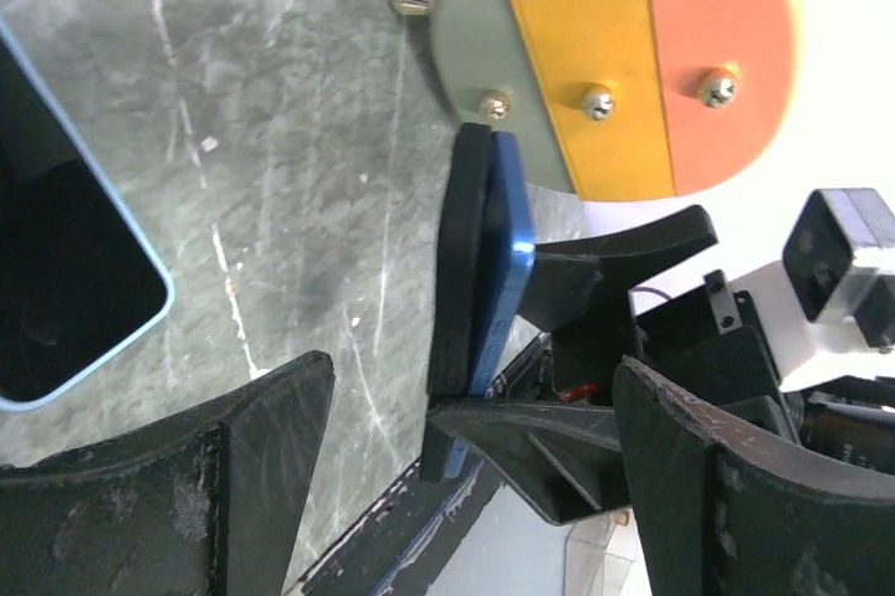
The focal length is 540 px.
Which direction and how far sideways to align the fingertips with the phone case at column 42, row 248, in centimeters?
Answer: left by 15 cm
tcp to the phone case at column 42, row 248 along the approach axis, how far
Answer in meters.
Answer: 0.05 m
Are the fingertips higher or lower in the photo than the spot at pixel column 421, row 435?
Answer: higher
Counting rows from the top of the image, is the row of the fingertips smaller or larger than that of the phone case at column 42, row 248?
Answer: larger
